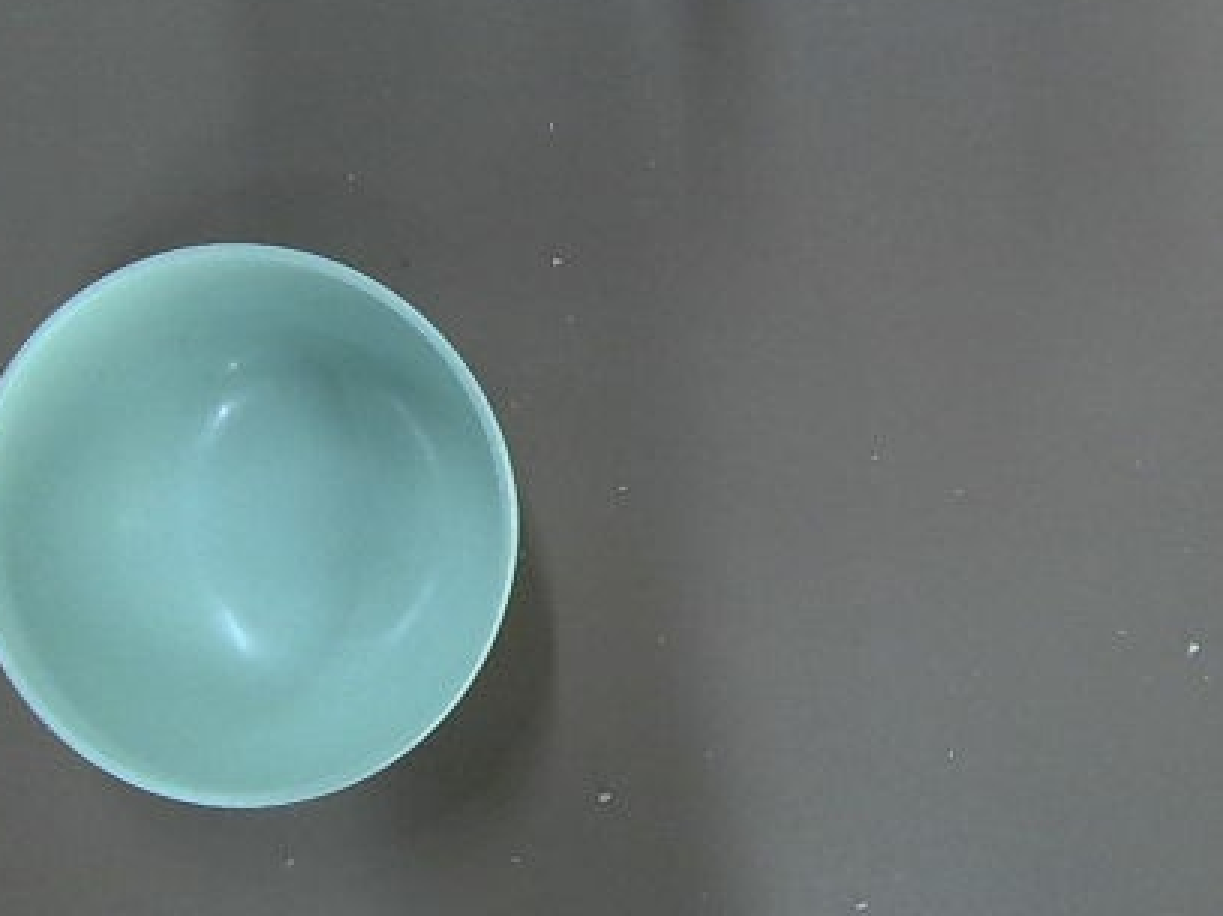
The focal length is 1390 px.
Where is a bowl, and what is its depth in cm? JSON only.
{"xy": [238, 506], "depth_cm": 38.1}
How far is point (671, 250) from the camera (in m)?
0.380
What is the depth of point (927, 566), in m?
0.381
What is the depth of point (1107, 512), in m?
0.377
